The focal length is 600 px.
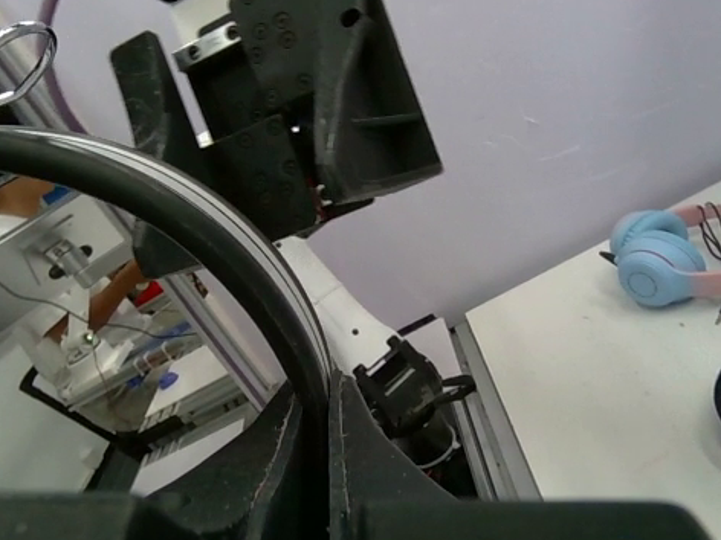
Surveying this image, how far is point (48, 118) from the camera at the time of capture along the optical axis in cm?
69.6

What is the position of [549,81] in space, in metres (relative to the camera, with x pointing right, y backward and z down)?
(0.250, -0.816, -0.249)

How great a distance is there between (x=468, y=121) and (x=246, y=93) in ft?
1.98

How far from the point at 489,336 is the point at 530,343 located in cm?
7.9

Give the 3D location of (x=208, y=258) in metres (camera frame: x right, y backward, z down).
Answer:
(-0.029, -0.114, -0.002)

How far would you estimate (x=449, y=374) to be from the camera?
0.79 m

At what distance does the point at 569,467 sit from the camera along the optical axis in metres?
0.55

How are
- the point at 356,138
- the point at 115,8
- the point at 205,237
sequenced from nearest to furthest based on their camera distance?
the point at 205,237
the point at 356,138
the point at 115,8

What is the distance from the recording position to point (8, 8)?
0.75 meters

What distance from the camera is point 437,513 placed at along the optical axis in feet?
0.10

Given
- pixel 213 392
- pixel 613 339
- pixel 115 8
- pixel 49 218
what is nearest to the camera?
pixel 613 339

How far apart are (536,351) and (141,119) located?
0.60 metres

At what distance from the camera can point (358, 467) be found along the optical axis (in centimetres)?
8.2

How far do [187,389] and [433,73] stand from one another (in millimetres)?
703

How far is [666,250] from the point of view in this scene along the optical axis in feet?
2.12

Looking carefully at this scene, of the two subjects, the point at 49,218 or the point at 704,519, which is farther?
the point at 49,218

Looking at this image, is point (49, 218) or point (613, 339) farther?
point (49, 218)

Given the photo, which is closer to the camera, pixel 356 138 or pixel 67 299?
pixel 356 138

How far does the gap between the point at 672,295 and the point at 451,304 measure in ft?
1.15

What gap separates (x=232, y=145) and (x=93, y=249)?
30.04 inches

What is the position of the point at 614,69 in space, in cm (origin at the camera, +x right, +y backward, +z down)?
(33.5, -81.3, -26.4)

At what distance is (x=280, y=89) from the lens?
0.26m

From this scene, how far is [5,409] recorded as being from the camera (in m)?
2.01
